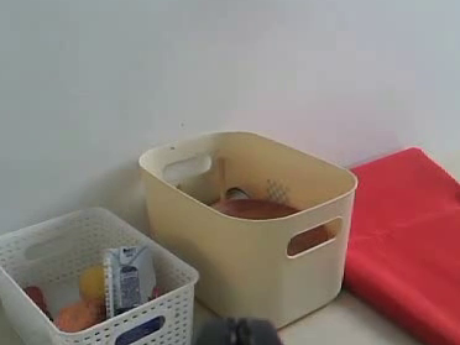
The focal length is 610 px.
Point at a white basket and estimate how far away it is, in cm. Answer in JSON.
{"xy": [46, 254], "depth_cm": 70.3}
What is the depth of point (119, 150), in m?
0.729
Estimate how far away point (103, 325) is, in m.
0.523
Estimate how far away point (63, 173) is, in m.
0.703
